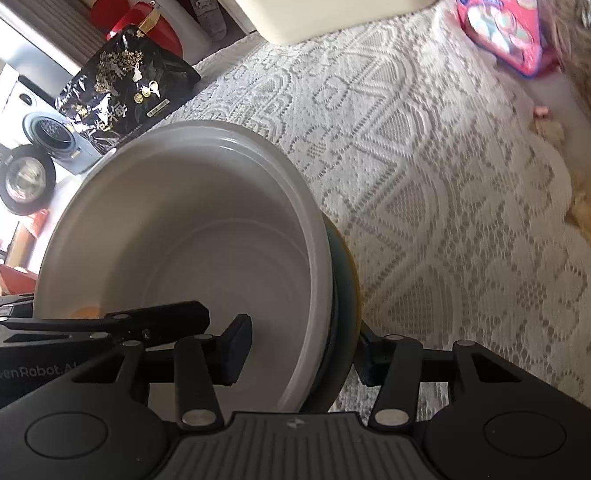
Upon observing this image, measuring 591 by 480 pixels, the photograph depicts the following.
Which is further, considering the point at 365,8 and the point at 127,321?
the point at 365,8

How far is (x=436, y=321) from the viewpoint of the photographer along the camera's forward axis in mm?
165

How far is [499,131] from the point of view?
0.611ft

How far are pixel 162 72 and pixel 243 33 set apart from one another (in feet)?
4.723

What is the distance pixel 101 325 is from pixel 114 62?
464mm

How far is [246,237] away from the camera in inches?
5.64

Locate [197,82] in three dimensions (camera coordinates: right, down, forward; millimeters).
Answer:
(-159, -257, 471)

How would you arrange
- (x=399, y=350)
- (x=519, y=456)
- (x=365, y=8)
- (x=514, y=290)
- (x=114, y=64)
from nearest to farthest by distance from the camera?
(x=519, y=456), (x=399, y=350), (x=514, y=290), (x=365, y=8), (x=114, y=64)

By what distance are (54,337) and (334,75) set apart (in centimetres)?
31.9

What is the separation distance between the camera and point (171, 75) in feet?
1.347

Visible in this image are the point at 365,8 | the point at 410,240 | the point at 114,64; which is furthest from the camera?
the point at 114,64

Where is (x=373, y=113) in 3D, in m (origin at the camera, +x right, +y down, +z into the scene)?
(0.064, -0.105, 0.252)

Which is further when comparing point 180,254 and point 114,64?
point 114,64

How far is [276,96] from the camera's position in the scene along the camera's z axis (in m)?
0.334

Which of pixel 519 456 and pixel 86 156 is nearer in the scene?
pixel 519 456

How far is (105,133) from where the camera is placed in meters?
0.479

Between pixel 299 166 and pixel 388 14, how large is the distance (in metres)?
0.224

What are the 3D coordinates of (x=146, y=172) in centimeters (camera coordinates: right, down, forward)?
(-6.4, -2.9, 12.8)

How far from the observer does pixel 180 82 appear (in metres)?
0.423

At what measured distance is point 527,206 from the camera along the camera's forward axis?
0.520 feet

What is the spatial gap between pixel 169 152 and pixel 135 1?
5.500ft

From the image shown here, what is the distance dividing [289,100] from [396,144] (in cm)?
14.2

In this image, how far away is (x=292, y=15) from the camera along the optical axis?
324 millimetres
